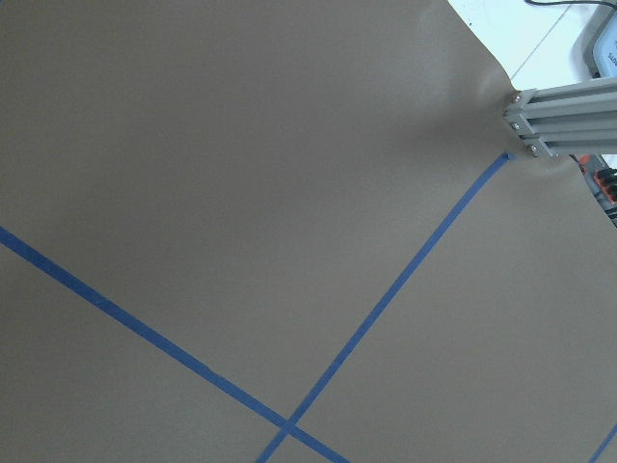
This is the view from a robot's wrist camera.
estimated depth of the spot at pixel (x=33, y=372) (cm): 35.1
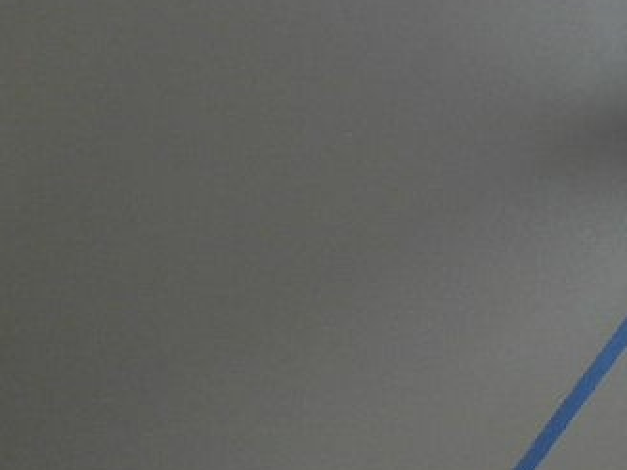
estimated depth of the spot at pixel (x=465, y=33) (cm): 41.4
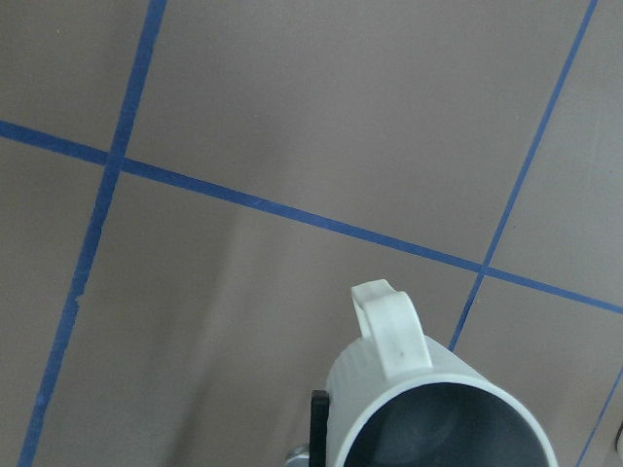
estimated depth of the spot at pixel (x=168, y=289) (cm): 34.9
